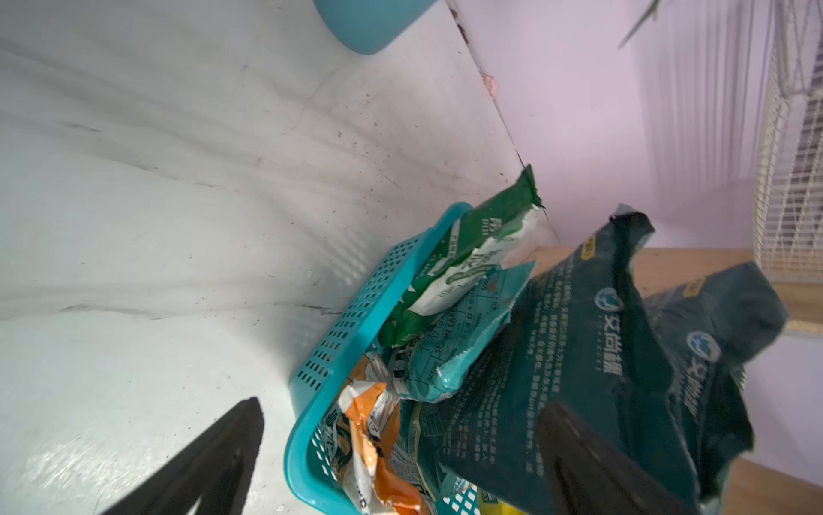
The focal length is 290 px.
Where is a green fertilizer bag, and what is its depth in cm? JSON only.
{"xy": [478, 247], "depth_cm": 18.9}
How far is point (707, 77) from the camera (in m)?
0.369
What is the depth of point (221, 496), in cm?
7.8
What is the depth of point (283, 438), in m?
0.278
